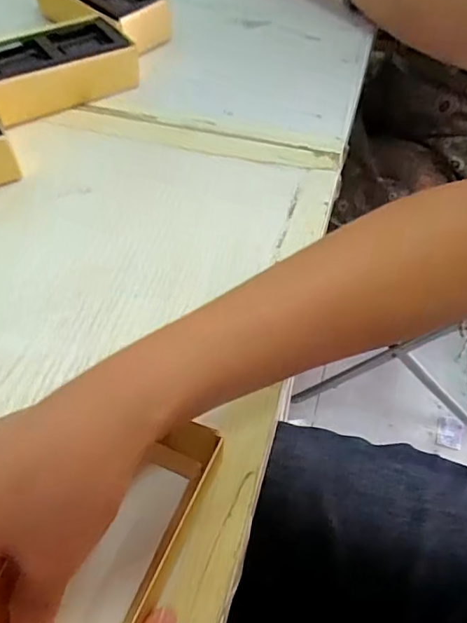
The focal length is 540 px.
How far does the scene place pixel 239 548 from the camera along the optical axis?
0.778 feet

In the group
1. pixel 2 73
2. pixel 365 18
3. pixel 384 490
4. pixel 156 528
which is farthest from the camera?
pixel 365 18

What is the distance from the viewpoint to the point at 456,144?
727 millimetres

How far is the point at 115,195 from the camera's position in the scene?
1.309 ft

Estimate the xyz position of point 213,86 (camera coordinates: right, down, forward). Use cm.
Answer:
(-1.4, -18.4, 52.5)

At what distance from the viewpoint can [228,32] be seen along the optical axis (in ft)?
1.823

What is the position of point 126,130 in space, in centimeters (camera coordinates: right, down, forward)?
(-7.7, -12.6, 45.1)

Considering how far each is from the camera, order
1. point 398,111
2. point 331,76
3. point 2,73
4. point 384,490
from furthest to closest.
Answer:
1. point 398,111
2. point 331,76
3. point 2,73
4. point 384,490

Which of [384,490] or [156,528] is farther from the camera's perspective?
[384,490]

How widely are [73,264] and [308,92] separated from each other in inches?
10.08

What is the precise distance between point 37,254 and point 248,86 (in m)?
0.261

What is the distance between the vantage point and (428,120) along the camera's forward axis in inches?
29.45

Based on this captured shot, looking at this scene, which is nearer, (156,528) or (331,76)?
(156,528)

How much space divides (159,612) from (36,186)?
0.299 meters

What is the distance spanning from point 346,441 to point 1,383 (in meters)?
0.234

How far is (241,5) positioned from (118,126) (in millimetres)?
206

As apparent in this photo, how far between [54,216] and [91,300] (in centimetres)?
8.0

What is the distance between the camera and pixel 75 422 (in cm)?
18.4

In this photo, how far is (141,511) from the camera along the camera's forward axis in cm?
24.8

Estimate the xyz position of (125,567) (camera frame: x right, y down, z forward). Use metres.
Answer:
(-0.048, 0.118, 0.233)

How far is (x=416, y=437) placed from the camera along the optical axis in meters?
1.071

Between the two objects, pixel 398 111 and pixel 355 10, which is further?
pixel 398 111

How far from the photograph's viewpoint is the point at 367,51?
0.528 metres
